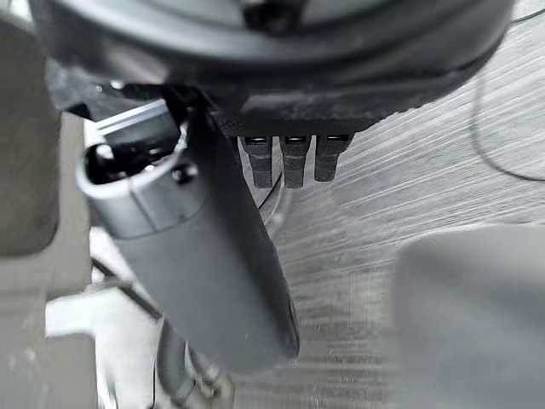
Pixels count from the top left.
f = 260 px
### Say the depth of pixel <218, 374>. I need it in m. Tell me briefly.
From where the picture was taken, pixel <218, 374> is about 0.445 metres away.

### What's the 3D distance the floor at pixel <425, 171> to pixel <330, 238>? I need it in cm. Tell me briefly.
The segment joining the floor at pixel <425, 171> and pixel <330, 238> has a length of 27.1 centimetres.

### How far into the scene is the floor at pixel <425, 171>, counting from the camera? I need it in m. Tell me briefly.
Measured from the camera, the floor at pixel <425, 171> is 0.570 metres away.

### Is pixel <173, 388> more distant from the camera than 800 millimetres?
no

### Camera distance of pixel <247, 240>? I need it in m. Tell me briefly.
The z-distance from the camera to pixel <247, 240> is 0.065 metres.

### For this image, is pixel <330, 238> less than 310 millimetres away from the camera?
no

